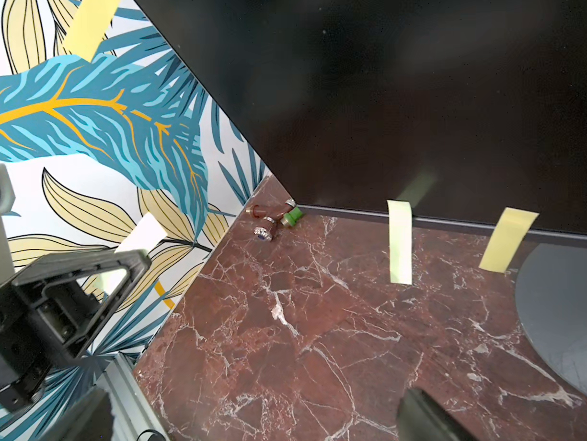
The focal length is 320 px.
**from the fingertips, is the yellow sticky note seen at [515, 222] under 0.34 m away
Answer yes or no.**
yes

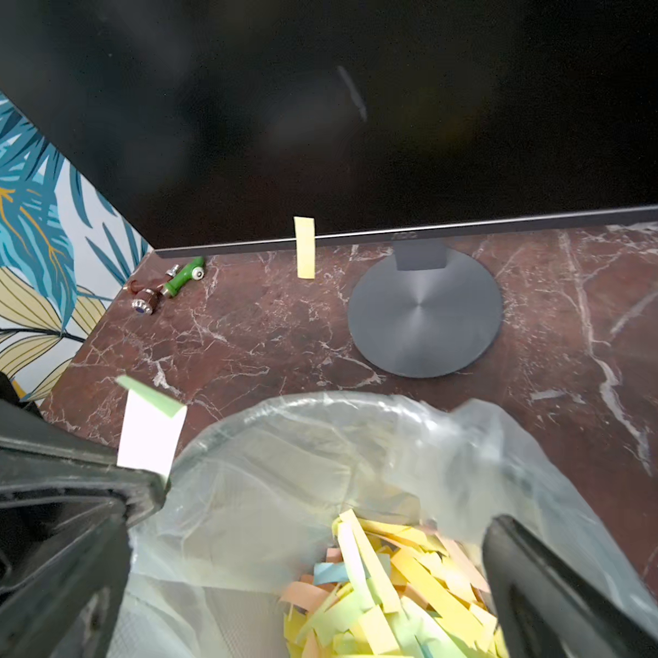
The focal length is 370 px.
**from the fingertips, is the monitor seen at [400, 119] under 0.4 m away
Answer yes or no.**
yes

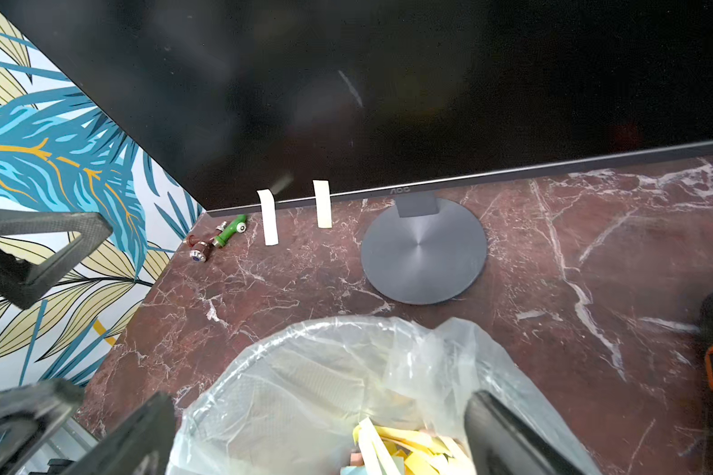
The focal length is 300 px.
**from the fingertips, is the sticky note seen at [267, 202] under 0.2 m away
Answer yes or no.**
no

